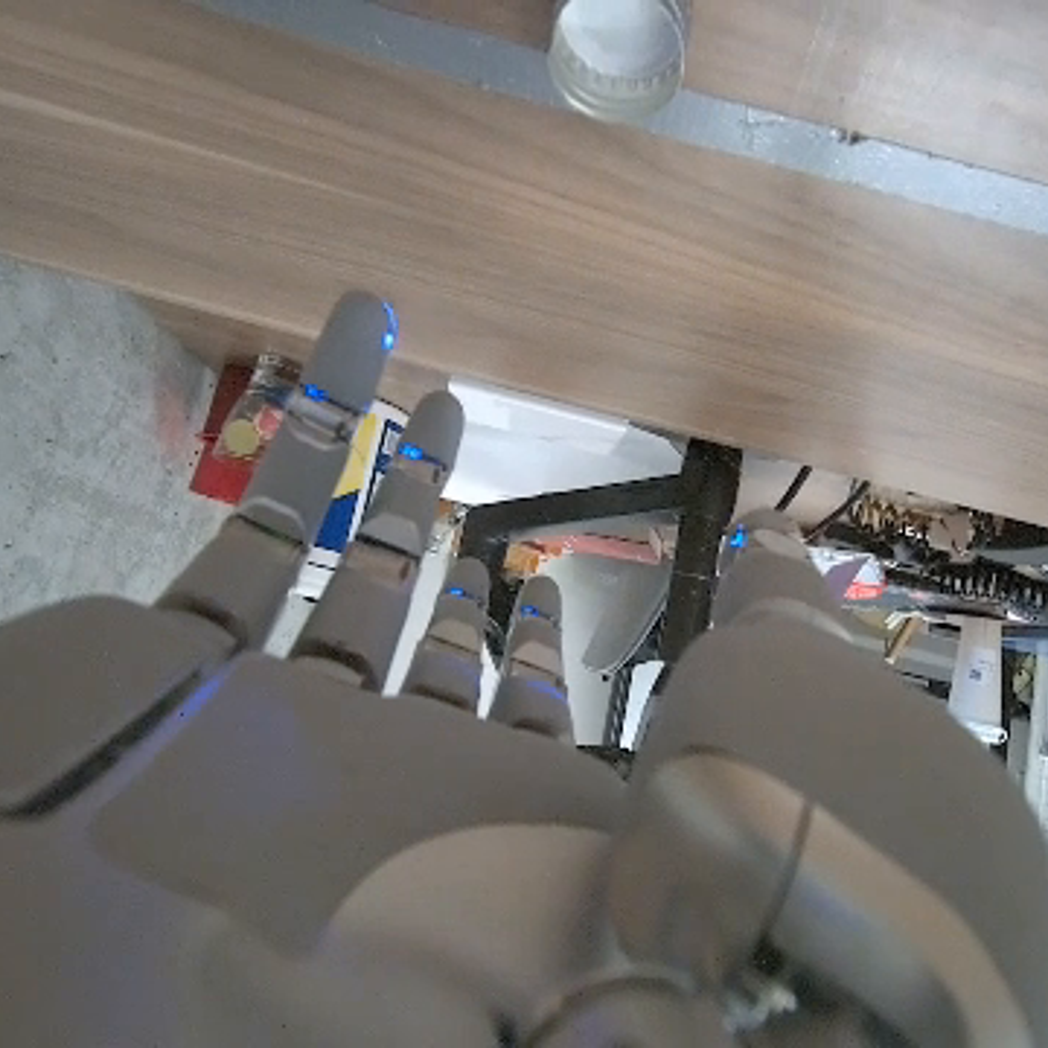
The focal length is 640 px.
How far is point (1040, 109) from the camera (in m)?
0.174
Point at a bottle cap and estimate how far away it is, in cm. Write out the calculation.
Pixel: (618, 48)
Opposite edges: (548, 62), (682, 62)
Apparent size = 682 - 548 = 134 px
True size ~ 3.7 cm
Distance from the camera = focal length * true size / apparent size = 640 * 3.7 / 134 = 17.7 cm
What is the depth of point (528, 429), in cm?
56.0
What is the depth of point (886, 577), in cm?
86.5
